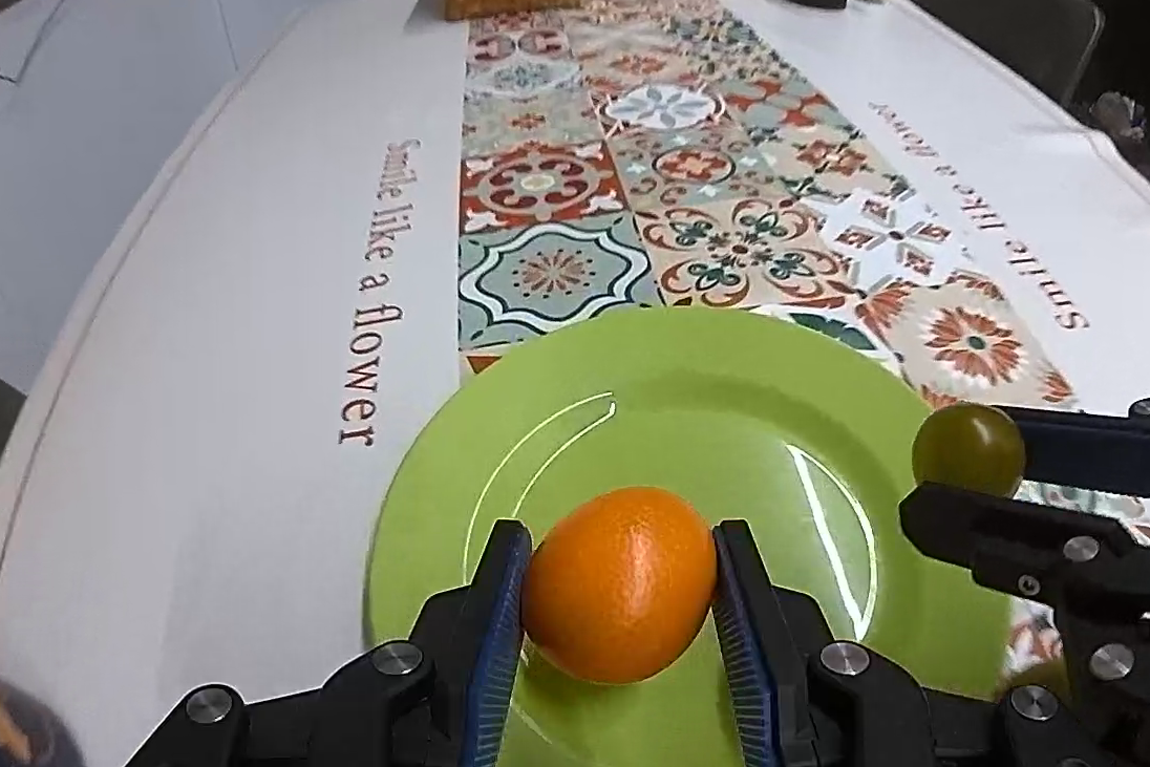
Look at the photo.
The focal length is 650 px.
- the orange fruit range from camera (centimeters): 9.5
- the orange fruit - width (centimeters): 3.1
